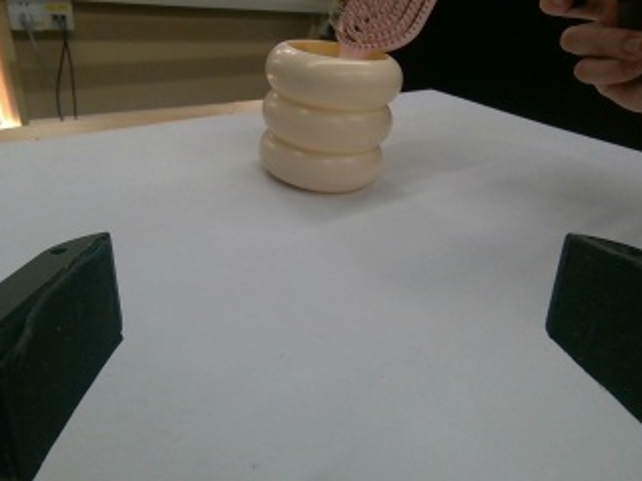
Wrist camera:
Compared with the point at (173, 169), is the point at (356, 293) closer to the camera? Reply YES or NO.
YES.

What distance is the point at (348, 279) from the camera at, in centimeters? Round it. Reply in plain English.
Roughly 25 cm from the viewpoint.

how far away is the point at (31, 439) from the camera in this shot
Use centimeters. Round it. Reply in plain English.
Maybe 6 cm.

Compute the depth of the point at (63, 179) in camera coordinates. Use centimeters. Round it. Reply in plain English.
30 cm.

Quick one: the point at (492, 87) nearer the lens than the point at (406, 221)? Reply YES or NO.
NO.

